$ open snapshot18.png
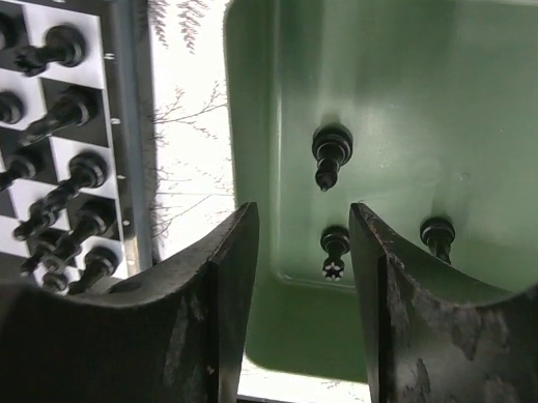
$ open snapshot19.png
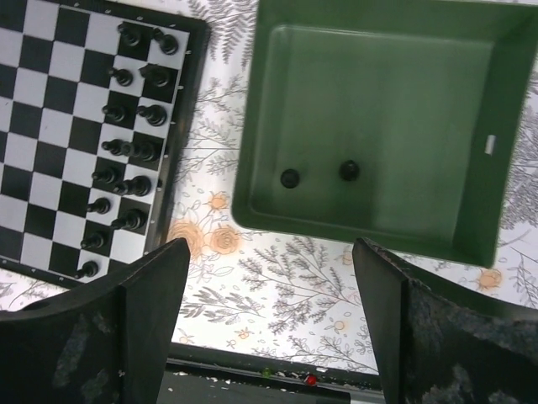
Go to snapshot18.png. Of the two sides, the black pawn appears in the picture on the left.
